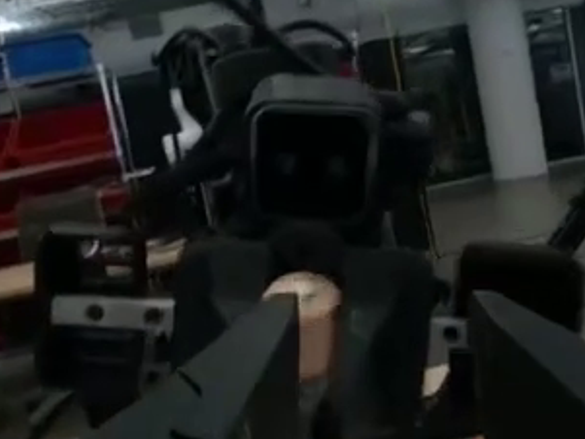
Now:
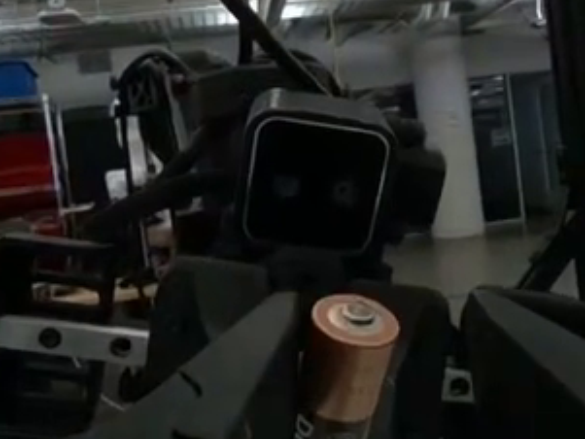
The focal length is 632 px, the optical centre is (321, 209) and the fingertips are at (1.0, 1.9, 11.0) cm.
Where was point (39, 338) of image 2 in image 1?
[86, 314]
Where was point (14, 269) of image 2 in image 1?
[62, 254]
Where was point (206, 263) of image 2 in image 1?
[217, 245]
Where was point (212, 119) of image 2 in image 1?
[232, 99]
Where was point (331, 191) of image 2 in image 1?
[327, 165]
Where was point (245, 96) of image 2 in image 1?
[255, 79]
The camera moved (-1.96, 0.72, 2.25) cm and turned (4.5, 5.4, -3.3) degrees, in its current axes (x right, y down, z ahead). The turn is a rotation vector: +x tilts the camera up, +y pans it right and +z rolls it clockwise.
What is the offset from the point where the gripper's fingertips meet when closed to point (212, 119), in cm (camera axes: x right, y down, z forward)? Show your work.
Match in image 1: (232, 99)
Lens distortion: small
With the camera's turn undone = (232, 99) rotated by (-4.5, -5.4, 3.3) degrees = (177, 141)
Parallax in x = 177 - 212 = -35 px
Pixels from centre = 177 - 321 = -144 px
Depth = (focal length * move right - pixels from centre * move ahead) / parallax = (632 * (-1.96) - (-144) * 2.25) / (-35) = (-1238.72 - (-324)) / (-35) = -914.72 / (-35) = 26.1 cm
Right of the camera = (x - centre x) * depth / focal length = (212 - 321) * 26.1 / 632 = -4.5 cm
Down from the camera = (y - centre y) * depth / focal length = (119 - 209) * 26.1 / 632 = -3.7 cm
Offset = (right, down, depth) - fingertips = (-4.5, -3.7, 26.1) - (1.0, 1.9, 11.0) = (-5.5, -5.6, 15.1) cm
Between the fingers? no
